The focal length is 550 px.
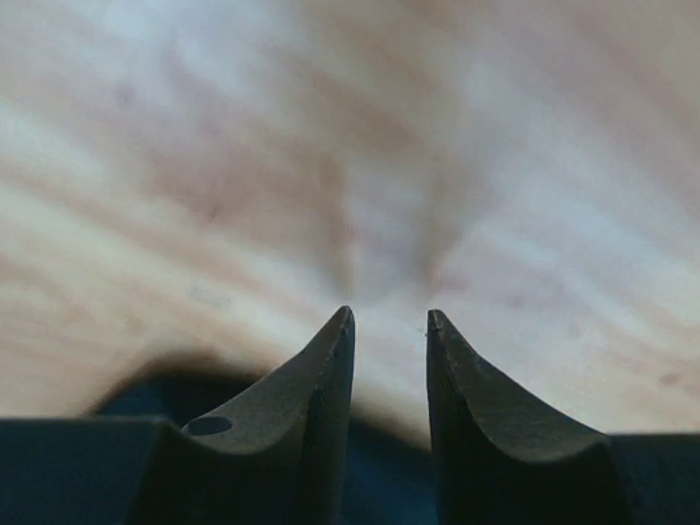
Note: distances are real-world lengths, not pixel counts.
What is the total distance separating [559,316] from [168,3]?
12.9cm

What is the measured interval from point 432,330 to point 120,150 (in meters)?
0.08

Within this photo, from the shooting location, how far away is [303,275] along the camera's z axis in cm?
14.8

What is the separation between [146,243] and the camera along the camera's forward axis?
0.14 m

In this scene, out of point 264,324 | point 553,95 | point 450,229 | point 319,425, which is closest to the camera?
point 319,425

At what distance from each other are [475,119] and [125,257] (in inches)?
3.72

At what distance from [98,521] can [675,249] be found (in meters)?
0.15

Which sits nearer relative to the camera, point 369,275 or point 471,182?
point 471,182

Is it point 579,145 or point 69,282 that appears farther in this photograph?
point 69,282

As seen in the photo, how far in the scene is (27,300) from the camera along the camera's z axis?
157mm

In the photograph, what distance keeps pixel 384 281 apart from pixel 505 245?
34mm

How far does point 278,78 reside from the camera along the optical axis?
0.11 metres

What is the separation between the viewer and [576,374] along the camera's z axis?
0.587ft

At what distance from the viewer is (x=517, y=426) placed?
0.248 ft

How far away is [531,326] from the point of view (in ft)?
0.53

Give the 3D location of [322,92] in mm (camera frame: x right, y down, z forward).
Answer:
(-6, -35, 112)

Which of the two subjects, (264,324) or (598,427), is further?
(598,427)

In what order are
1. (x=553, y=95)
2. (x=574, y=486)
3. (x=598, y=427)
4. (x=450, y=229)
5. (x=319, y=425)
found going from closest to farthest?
(x=574, y=486) < (x=319, y=425) < (x=553, y=95) < (x=450, y=229) < (x=598, y=427)

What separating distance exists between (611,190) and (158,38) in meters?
0.10

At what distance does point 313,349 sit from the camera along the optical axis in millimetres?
115

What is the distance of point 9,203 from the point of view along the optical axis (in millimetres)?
133

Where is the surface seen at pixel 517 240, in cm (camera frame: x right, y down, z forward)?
(4.4, -0.6, 13.9)

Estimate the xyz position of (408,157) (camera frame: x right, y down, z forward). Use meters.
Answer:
(0.013, -0.024, 0.122)
